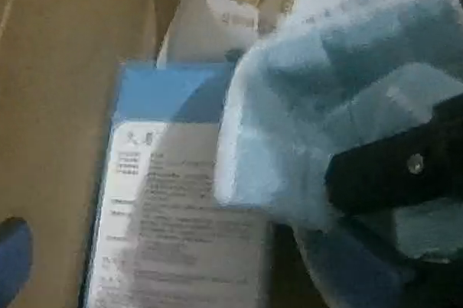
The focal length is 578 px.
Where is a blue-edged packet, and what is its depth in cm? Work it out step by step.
Pixel: (175, 229)
Edges: (93, 221), (271, 228)
Size in pixels = sqrt((271 - 93)^2 + (228 - 221)^2) = 178 px
Actual size: about 7.1 cm
Distance from the camera = focal length * actual size / size in pixels = 578 * 7.1 / 178 = 23.1 cm
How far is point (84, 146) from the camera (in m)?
0.221
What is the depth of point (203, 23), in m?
0.255
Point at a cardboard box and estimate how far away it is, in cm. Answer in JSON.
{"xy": [53, 0], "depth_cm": 18.9}
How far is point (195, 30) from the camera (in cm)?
25.9
